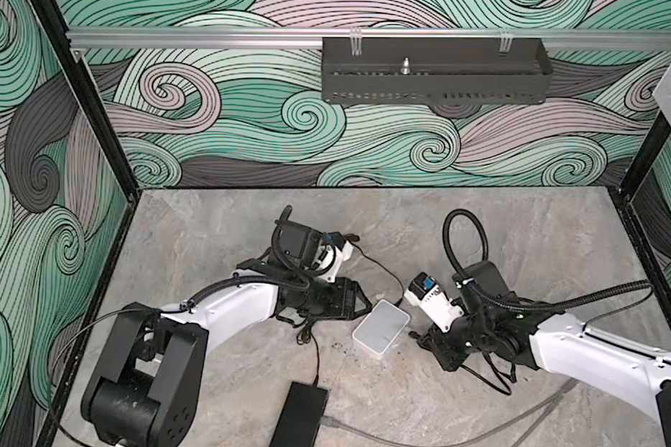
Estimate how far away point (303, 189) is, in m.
1.270
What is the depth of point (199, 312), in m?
0.552
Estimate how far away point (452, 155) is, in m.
1.230
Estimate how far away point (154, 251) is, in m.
1.129
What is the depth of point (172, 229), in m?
1.172
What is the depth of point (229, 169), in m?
1.248
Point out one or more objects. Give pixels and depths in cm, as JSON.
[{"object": "black power adapter with cable", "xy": [304, 336], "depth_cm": 98.4}, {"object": "grey ethernet cable", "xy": [331, 422], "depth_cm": 87.1}]
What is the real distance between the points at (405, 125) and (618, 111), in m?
0.466
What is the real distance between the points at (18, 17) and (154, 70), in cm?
23.9
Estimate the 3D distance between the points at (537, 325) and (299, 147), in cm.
70.2
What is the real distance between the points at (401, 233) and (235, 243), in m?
0.368
